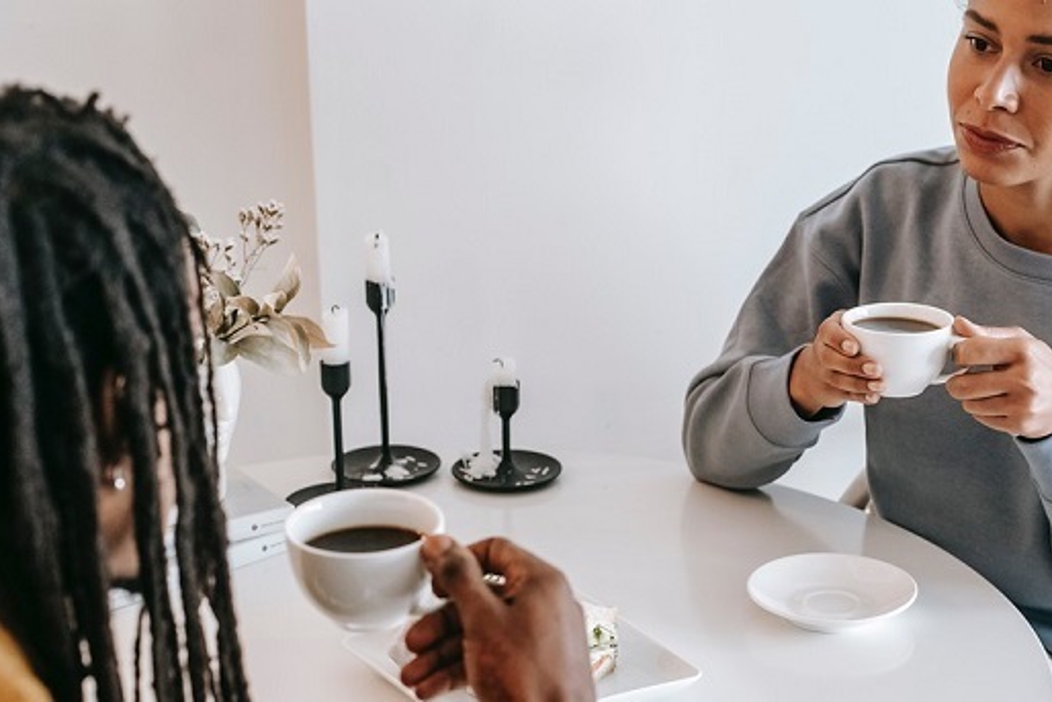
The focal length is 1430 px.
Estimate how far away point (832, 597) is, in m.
1.32
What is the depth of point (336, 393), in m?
1.53
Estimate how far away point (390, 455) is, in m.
1.59
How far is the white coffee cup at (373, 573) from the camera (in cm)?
91.2
